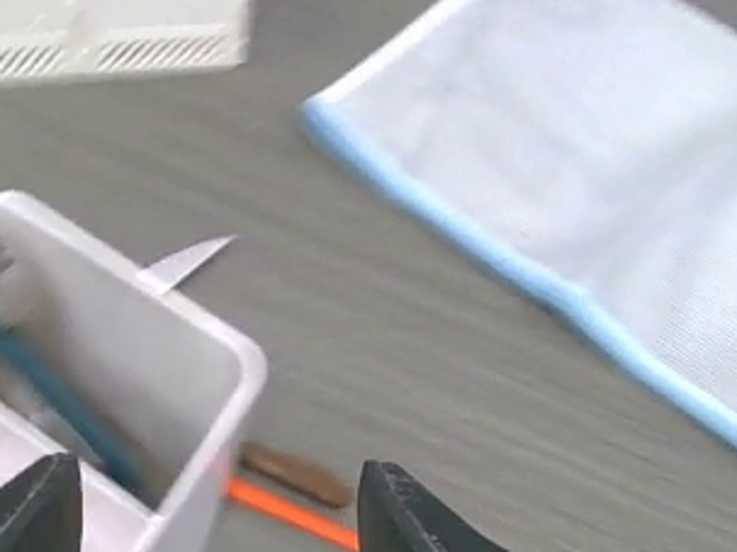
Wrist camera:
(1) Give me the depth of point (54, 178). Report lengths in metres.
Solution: 0.44 metres
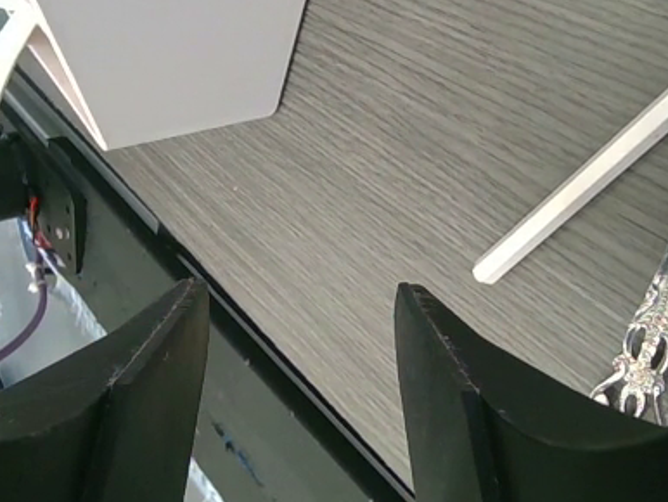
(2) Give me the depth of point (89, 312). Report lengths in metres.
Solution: 0.50 metres
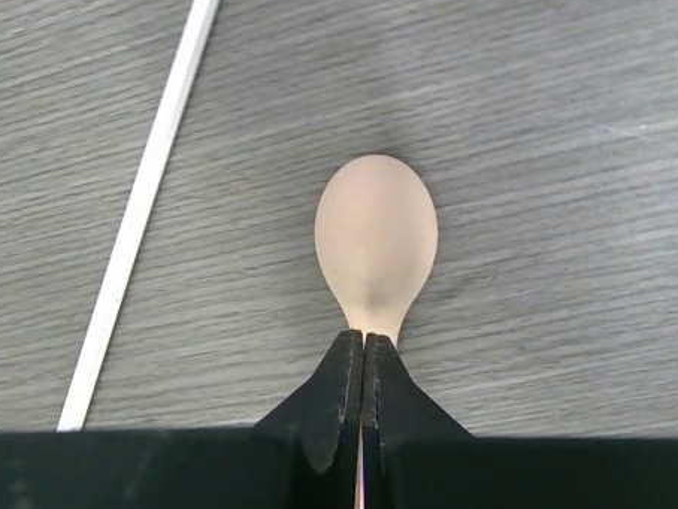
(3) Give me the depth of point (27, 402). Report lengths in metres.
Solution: 0.20 metres
